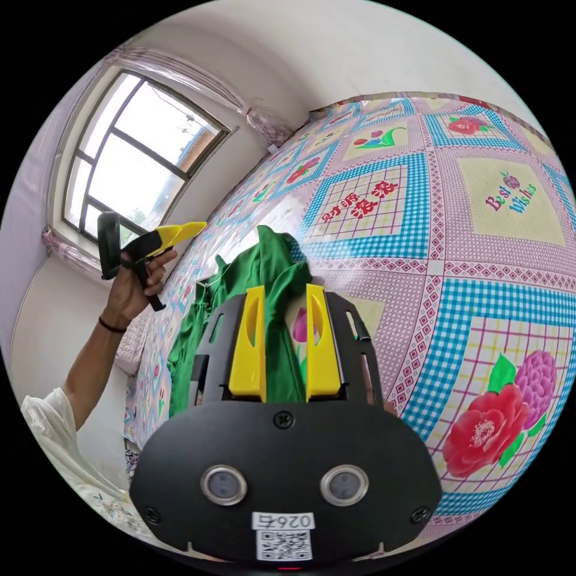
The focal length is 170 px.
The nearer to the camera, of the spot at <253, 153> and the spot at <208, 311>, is the spot at <208, 311>.
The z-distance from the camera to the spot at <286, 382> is 0.225 meters.
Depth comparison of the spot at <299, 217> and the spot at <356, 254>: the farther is the spot at <299, 217>.
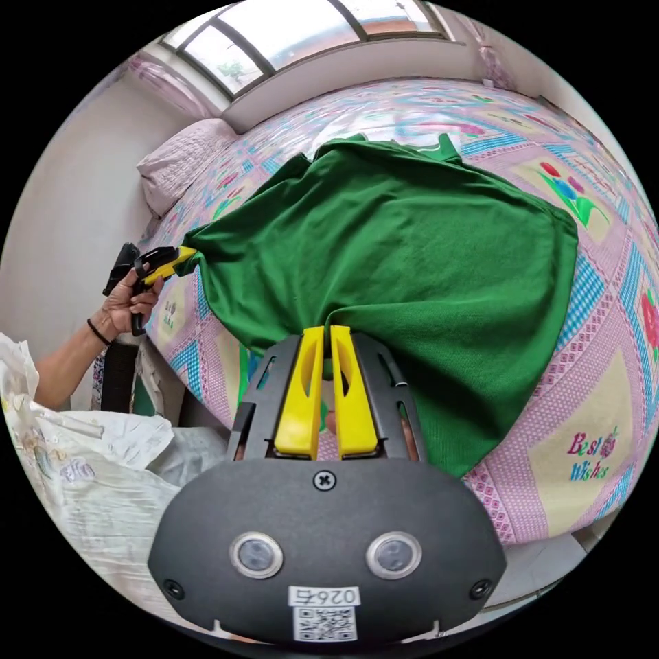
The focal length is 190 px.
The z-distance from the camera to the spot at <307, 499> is 0.042 meters.
